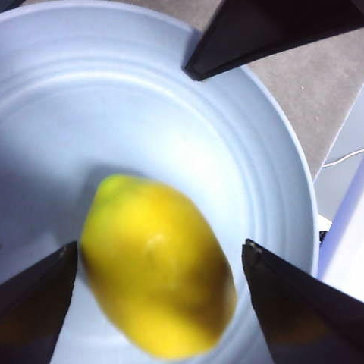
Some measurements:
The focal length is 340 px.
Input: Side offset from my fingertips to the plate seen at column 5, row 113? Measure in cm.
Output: About 9 cm left.
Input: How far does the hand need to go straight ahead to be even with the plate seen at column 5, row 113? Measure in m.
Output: 0.08 m or so.
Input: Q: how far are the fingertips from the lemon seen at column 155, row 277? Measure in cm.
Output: Distance is 1 cm.
